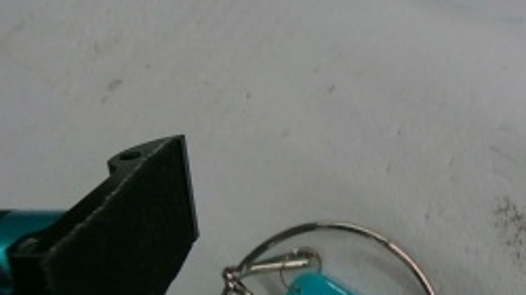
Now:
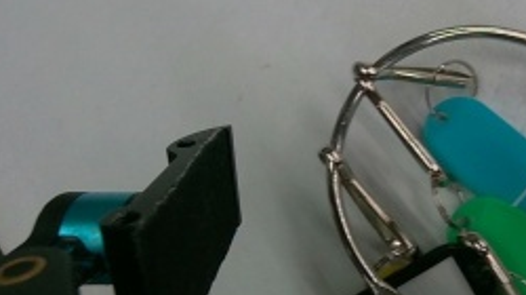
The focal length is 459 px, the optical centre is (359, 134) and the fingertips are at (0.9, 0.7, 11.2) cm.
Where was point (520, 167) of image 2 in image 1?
out of view
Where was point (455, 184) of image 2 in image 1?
out of view
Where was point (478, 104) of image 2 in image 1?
[321, 275]
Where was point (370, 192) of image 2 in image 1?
out of view
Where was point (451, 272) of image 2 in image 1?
out of view
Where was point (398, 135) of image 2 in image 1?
out of view
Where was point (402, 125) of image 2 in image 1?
out of view
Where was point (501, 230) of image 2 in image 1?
out of view
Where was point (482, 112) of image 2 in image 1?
[324, 281]
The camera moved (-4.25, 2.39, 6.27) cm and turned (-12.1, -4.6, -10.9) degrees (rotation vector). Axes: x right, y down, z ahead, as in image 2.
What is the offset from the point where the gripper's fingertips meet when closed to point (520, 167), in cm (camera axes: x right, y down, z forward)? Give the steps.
Match in image 1: out of view, so can't triangulate
Depth by eye ≈ 13.0 cm
Right of the camera = (x - centre x) * depth / focal length = (520 - 359) * 13.0 / 459 = 4.6 cm
Down from the camera = (y - centre y) * depth / focal length = (167 - 134) * 13.0 / 459 = 0.9 cm
Offset = (right, down, depth) - fingertips = (4.6, 0.9, 13.0) - (0.9, 0.7, 11.2) = (3.7, 0.2, 1.8) cm
Is that point where the fingertips would close? no
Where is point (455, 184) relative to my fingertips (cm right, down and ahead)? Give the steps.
Match in image 1: out of view, so can't triangulate
Depth by eye ≈ 13.5 cm
Right of the camera = (x - centre x) * depth / focal length = (455 - 359) * 13.5 / 459 = 2.8 cm
Down from the camera = (y - centre y) * depth / focal length = (184 - 134) * 13.5 / 459 = 1.5 cm
Offset = (right, down, depth) - fingertips = (2.8, 1.5, 13.5) - (0.9, 0.7, 11.2) = (1.9, 0.8, 2.3) cm
Is that point where the fingertips would close? no
